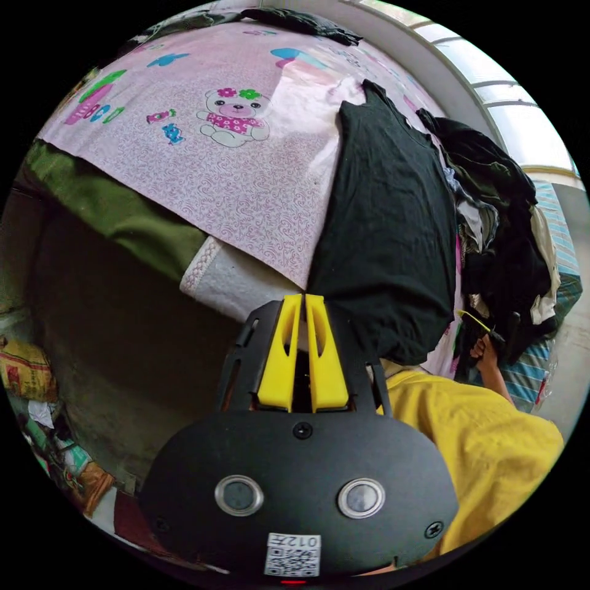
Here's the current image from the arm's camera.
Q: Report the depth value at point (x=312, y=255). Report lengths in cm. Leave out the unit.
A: 21.3
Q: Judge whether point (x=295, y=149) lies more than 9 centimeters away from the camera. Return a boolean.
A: True
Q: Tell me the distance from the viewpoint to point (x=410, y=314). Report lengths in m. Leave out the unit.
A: 0.320
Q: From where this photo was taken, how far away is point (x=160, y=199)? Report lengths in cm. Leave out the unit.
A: 14.1
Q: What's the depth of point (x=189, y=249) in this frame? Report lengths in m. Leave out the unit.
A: 0.166
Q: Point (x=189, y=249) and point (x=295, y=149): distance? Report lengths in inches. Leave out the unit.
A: 7.9
